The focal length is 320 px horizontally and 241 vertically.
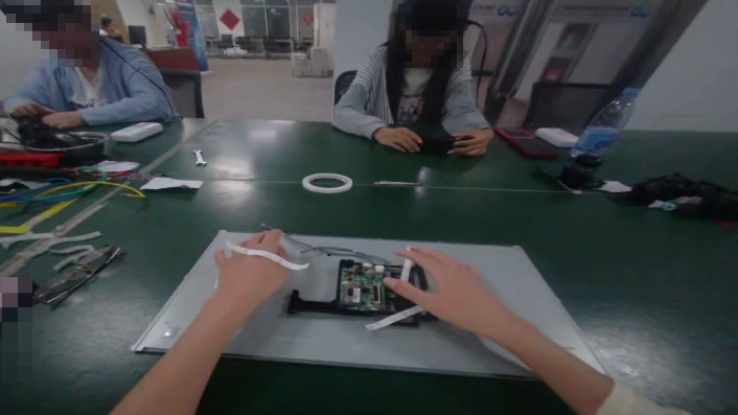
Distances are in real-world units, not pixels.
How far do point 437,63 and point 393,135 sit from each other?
46.1cm

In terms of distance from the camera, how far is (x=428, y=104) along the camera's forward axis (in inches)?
52.04

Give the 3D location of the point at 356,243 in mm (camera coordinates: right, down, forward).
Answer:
(-19, 73, 483)

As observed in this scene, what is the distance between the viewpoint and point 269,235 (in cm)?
37.6

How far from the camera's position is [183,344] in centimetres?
22.8

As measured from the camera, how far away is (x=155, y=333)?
0.929 ft

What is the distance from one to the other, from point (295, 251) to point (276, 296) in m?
0.107

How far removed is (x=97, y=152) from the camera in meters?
0.770

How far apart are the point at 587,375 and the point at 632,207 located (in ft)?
2.082

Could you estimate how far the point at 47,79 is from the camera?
1.228m

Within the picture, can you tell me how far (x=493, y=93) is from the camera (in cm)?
338.9

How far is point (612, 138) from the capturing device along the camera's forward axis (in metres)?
1.017

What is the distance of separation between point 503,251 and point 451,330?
0.219 meters

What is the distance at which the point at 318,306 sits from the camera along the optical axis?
336 millimetres

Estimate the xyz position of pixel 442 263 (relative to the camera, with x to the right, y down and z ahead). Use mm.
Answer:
(77, 80, 350)

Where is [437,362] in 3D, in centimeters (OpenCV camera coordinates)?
(6.6, 19.4, 28.7)

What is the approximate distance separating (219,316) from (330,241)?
24.3 centimetres
